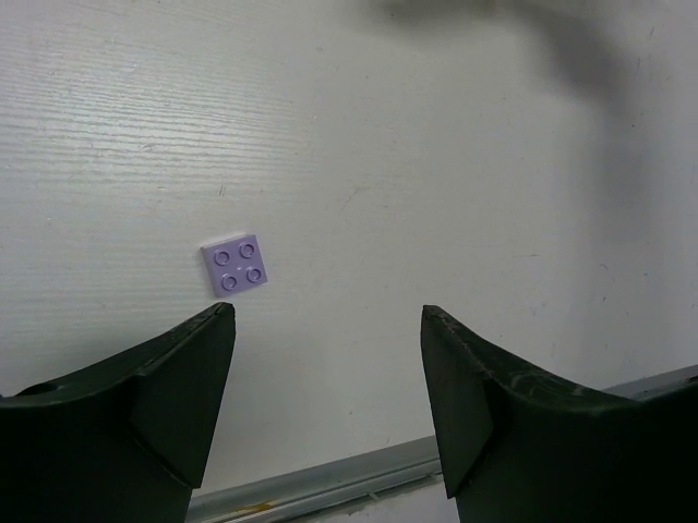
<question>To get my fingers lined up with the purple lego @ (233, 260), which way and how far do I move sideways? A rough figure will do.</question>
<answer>left by 6 cm</answer>
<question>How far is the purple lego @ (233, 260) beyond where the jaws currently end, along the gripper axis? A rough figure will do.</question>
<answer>9 cm</answer>
